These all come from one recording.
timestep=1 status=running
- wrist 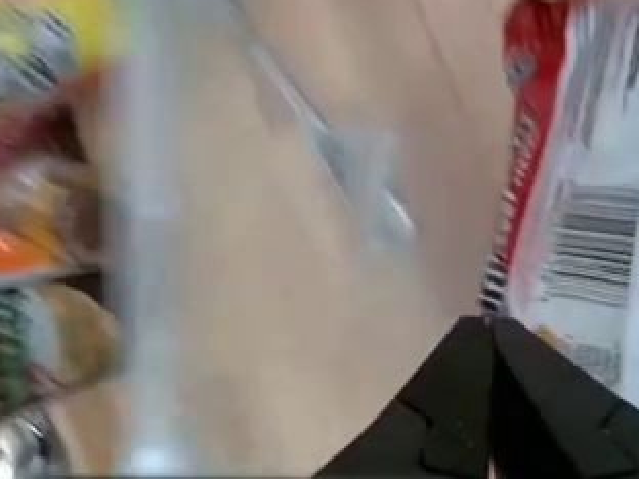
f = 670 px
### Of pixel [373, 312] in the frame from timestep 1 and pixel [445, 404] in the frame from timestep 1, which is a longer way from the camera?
Pixel [373, 312] in the frame from timestep 1.

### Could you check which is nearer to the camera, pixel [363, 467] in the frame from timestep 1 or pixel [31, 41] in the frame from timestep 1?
Pixel [363, 467] in the frame from timestep 1.

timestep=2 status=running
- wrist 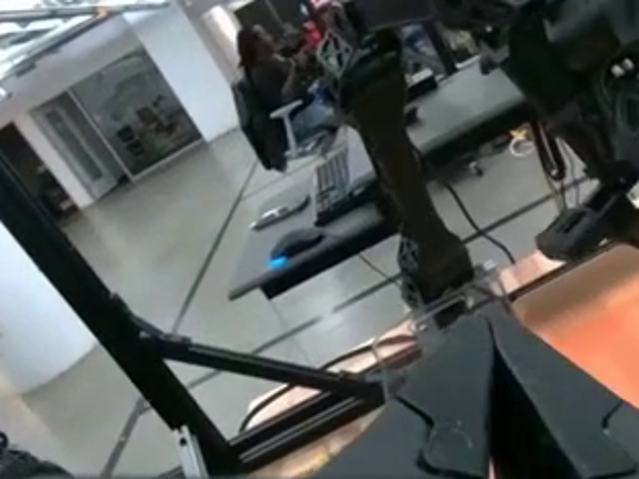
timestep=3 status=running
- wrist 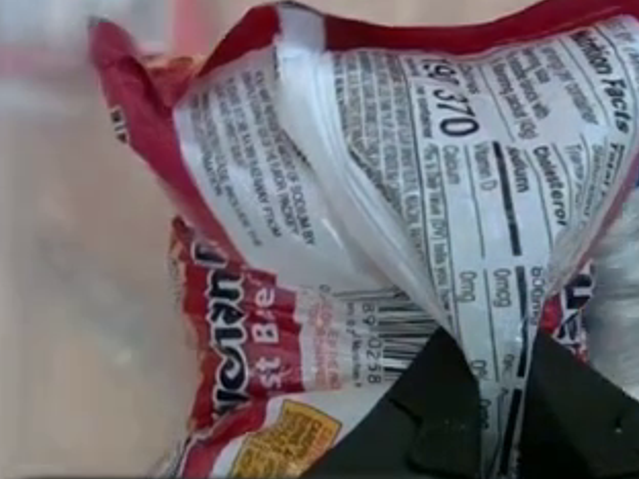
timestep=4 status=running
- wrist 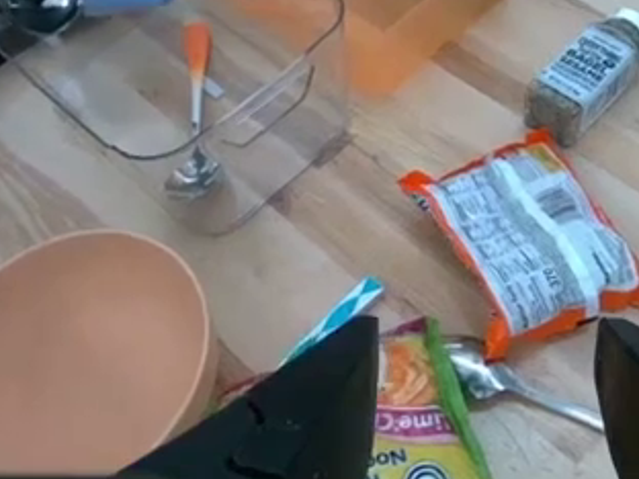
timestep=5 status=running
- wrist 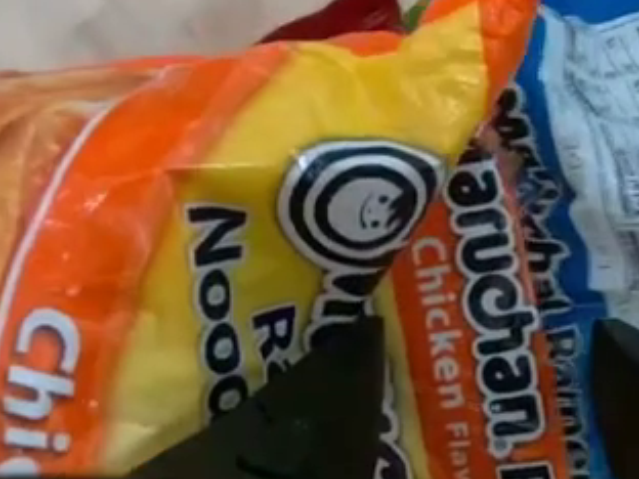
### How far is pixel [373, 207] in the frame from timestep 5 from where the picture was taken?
87 millimetres.

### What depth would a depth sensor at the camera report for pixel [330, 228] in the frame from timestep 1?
264 millimetres.

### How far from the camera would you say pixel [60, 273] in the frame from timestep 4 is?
416 millimetres.

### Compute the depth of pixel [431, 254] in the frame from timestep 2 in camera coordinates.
769 millimetres.

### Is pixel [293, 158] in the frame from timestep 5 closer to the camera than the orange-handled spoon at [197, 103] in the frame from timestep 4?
Yep.

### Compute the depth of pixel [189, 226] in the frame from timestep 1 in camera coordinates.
303 millimetres.

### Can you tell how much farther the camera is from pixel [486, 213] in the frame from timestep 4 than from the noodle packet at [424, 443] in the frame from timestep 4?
70 millimetres.

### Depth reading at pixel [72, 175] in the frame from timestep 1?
302 millimetres.

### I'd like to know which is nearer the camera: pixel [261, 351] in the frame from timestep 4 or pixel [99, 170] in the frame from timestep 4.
Pixel [261, 351] in the frame from timestep 4.

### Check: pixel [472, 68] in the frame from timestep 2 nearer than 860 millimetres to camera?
Nope.

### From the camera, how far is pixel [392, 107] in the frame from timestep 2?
671 millimetres.

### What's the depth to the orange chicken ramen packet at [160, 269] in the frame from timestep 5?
88 millimetres.

